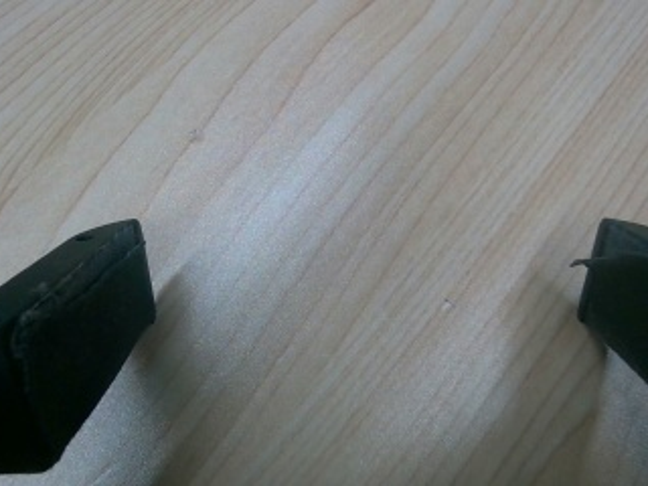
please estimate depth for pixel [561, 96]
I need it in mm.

That's 118 mm.

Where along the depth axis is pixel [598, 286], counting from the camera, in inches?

Roughly 3.1 in from the viewpoint.

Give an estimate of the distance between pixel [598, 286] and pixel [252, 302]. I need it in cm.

It comes to 6.9 cm.

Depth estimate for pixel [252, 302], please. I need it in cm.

That's 9.6 cm.

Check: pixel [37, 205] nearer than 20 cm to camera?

Yes

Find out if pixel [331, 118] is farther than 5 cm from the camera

Yes

